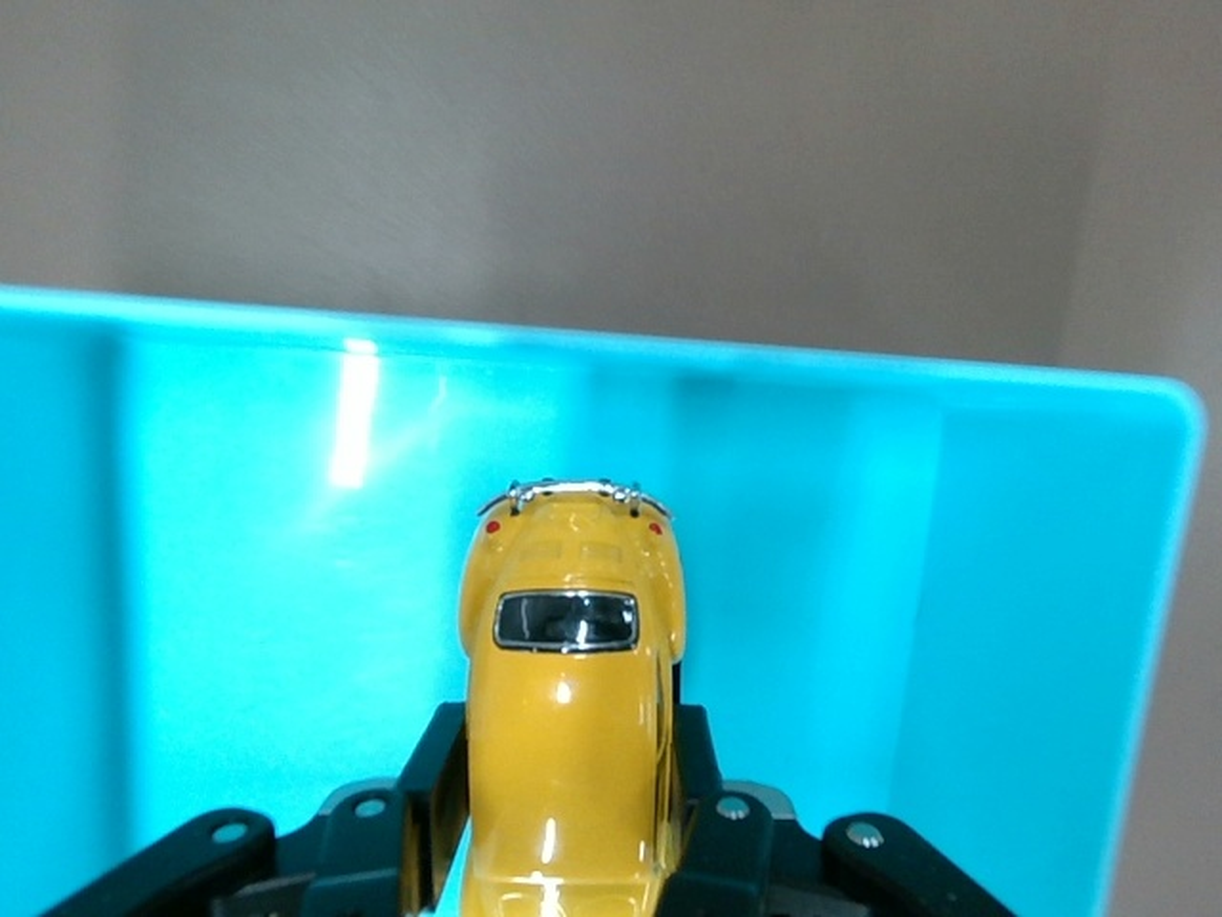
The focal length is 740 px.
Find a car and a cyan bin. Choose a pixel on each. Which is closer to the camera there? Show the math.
Car: pixel (569, 606), depth ≈ 13.4 cm
Cyan bin: pixel (930, 545), depth ≈ 28.6 cm
Comparison: 13.4 < 28.6
Closer: car
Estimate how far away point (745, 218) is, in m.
0.26
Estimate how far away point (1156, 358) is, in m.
0.29
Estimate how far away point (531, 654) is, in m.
0.13
